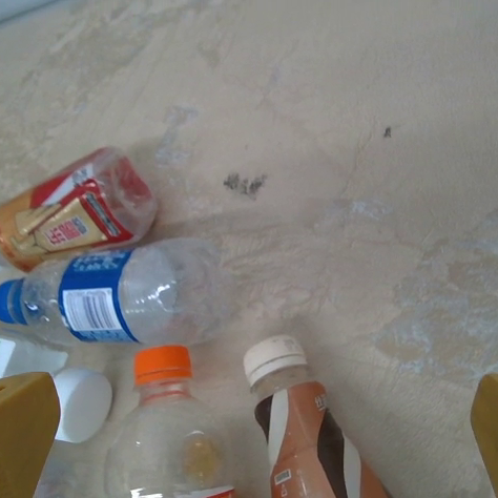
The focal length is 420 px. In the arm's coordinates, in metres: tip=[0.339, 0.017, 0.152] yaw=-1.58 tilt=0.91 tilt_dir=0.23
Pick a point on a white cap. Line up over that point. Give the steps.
White cap: at (281, 351)
Spot straight below the gripper: (345, 410)
Gap right in the picture ≈ -0.026 m
Gap up in the picture ≈ 0.027 m
Picture right, in the arm's axes = (cos(yaw), sin(yaw)) = (cos(-1.58), sin(-1.58)) = (-0.009, -1.000)
Picture up, in the arm's axes = (-sin(yaw), cos(yaw)) = (1.000, -0.009)
Move = gap right × picture right + gap up × picture up = -0.026 × (-0.009, -1.000) + 0.027 × (1.000, -0.009) = (0.027, 0.026) m
Target = tip + move = (0.339, 0.017) + (0.027, 0.026) = (0.366, 0.043) m
Length of the move = √(0.027² + 0.026²) = 0.037 m
Already lined up (within 0.02 m)? 0.037 ≥ 0.02, so no
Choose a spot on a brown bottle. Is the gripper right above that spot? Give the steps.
Brown bottle: at (316, 461)
Spot straight below the gripper: (345, 410)
Gap right in the picture ≈ -0.008 m
Gap up in the picture ≈ -0.021 m
Picture right, in the arm's axes = (cos(yaw), sin(yaw)) = (cos(-1.58), sin(-1.58)) = (-0.009, -1.000)
Picture up, in the arm's axes = (-sin(yaw), cos(yaw)) = (1.000, -0.009)
Move = gap right × picture right + gap up × picture up = -0.008 × (-0.009, -1.000) + (-0.021) × (1.000, -0.009) = (-0.021, 0.008) m
Target = tip + move = (0.339, 0.017) + (-0.021, 0.008) = (0.318, 0.025) m
Length of the move = √((-0.021)² + 0.008²) = 0.022 m
Lined up (within 0.02 m)? 0.022 ≥ 0.02, so no
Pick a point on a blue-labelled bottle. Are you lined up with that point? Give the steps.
Blue-labelled bottle: at (160, 293)
Spot straight below the gripper: (345, 410)
Gap right in the picture ≈ -0.082 m
Gap up in the picture ≈ 0.054 m
Picture right, in the arm's axes = (cos(yaw), sin(yaw)) = (cos(-1.58), sin(-1.58)) = (-0.009, -1.000)
Picture up, in the arm's axes = (-sin(yaw), cos(yaw)) = (1.000, -0.009)
Move = gap right × picture right + gap up × picture up = -0.082 × (-0.009, -1.000) + 0.054 × (1.000, -0.009) = (0.055, 0.082) m
Target = tip + move = (0.339, 0.017) + (0.055, 0.082) = (0.394, 0.099) m
Length of the move = √(0.055² + 0.082²) = 0.099 m
Lined up (within 0.02 m)? 0.099 ≥ 0.02, so no
